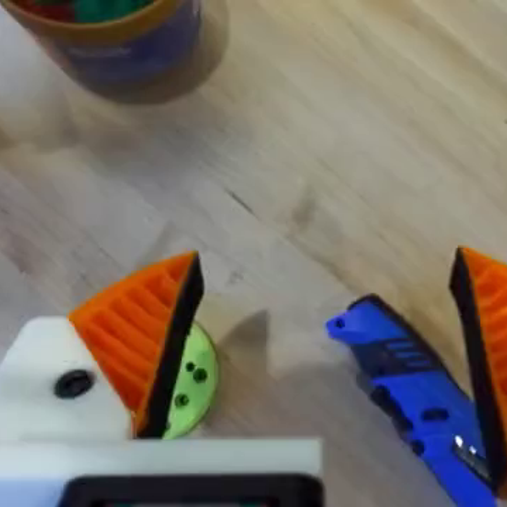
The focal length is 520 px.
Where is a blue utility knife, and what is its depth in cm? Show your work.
Location: (416, 402)
Opposite edges: (395, 426), (454, 380)
Apparent size = √((454 - 395)² + (426 - 380)²) = 75 px
Actual size ≈ 4.9 cm
Distance from the camera = focal length × actual size / apparent size = 520 × 4.9 / 75 = 34.0 cm
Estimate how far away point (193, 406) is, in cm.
33.7
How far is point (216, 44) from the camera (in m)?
0.430
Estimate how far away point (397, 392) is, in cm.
33.2
